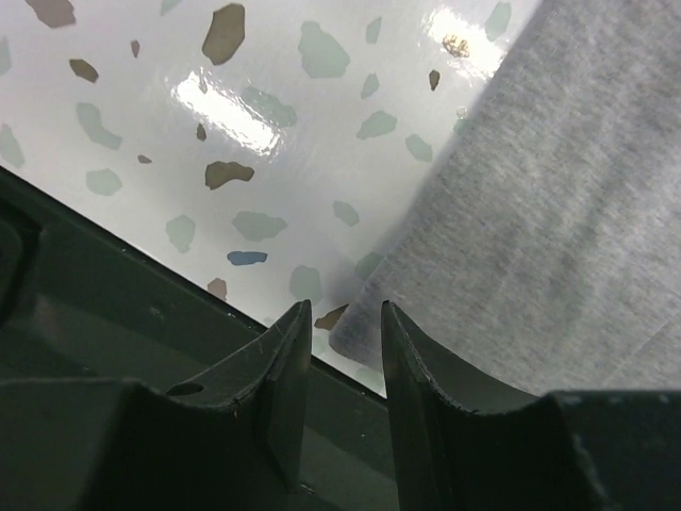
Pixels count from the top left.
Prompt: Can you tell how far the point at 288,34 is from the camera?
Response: 14.0 centimetres

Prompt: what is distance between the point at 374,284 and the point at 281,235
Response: 4.2 centimetres

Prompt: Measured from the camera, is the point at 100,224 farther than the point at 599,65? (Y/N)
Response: Y

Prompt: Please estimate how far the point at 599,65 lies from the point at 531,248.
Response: 6.6 centimetres

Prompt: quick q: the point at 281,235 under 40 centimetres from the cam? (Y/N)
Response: Y

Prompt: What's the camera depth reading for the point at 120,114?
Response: 15.2 centimetres

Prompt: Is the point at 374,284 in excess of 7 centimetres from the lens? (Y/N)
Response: Y

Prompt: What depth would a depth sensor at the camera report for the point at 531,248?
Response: 16.1 centimetres

